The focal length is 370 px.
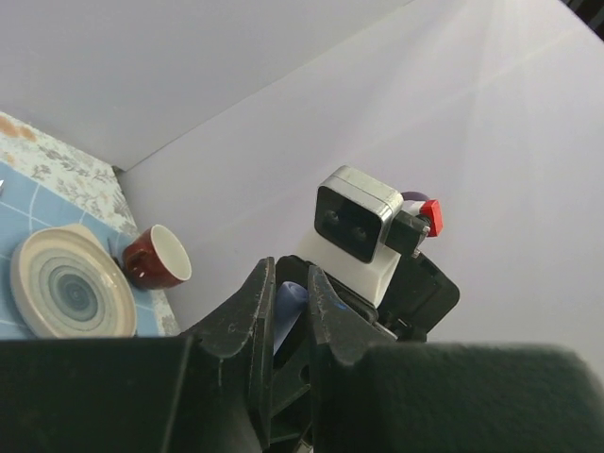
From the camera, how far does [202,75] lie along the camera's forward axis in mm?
697

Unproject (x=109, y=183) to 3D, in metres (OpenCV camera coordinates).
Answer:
(-0.370, -0.093, 0.735)

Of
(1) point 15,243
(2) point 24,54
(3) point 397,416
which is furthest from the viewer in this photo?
(2) point 24,54

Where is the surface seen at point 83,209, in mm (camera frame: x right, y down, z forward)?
(-335, -33, 583)

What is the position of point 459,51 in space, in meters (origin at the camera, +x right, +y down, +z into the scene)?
(0.343, -0.372, 0.763)

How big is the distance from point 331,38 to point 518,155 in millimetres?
443

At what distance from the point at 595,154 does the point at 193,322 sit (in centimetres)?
82.3

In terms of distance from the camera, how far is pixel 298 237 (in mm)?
743

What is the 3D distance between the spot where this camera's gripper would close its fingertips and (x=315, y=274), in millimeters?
21

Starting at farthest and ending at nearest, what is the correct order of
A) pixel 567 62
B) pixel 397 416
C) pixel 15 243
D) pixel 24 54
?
pixel 567 62 → pixel 24 54 → pixel 15 243 → pixel 397 416

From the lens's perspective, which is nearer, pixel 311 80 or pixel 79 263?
pixel 79 263

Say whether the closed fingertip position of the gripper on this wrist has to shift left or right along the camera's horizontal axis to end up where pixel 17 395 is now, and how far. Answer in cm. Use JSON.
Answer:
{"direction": "left", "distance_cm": 2.2}

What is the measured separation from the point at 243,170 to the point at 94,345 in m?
0.781

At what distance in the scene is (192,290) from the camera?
2.485 feet

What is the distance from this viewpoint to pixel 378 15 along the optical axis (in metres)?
0.789

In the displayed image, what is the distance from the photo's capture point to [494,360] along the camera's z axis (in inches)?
1.30

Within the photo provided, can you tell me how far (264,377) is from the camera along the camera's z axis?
0.090m

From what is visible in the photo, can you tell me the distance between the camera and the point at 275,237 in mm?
752

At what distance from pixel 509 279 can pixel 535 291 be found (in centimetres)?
4.5

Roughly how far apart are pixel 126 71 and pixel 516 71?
733 millimetres

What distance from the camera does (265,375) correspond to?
0.304 ft

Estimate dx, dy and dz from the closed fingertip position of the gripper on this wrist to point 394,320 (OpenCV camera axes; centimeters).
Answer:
(7.2, 4.7, 11.5)

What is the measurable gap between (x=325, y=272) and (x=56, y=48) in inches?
21.21

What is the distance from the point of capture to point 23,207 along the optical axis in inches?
18.67

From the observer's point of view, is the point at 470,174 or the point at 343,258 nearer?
the point at 343,258

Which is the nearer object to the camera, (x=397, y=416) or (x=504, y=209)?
(x=397, y=416)

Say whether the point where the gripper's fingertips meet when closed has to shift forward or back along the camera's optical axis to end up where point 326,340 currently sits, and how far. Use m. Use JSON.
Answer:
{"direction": "back", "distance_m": 0.074}
